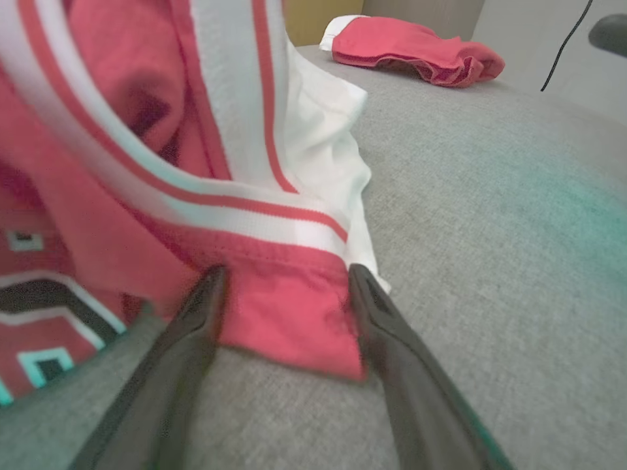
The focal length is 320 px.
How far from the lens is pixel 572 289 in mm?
138

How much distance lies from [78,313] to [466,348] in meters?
0.110

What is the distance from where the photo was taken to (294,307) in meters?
0.087

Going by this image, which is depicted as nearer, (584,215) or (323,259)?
(323,259)

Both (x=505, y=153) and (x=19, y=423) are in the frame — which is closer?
(x=19, y=423)

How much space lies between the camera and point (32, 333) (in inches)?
2.58

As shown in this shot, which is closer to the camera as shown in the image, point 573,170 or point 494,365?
point 494,365

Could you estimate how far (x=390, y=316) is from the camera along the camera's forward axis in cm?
8.5

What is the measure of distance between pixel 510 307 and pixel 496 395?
0.039 meters

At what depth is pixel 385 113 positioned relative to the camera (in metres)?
0.243

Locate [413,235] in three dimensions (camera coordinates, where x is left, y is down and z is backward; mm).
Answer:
(-41, 0, -137)

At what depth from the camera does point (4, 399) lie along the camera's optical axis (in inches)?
2.36

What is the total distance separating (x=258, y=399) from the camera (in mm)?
74

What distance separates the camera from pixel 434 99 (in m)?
0.301

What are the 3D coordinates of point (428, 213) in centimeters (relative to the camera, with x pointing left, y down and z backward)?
(-5.2, -1.0, -15.1)

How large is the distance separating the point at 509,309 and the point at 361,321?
6.6 cm

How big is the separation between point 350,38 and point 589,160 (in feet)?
0.795

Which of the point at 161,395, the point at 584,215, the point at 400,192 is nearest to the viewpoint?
the point at 161,395

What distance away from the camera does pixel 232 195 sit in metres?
0.089

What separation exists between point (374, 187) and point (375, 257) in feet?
0.166

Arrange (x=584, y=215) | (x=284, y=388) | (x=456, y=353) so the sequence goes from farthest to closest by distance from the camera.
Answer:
(x=584, y=215), (x=456, y=353), (x=284, y=388)

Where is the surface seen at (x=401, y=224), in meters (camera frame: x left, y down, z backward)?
(-0.038, -0.004, -0.140)

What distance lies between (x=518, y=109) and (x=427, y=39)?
116mm
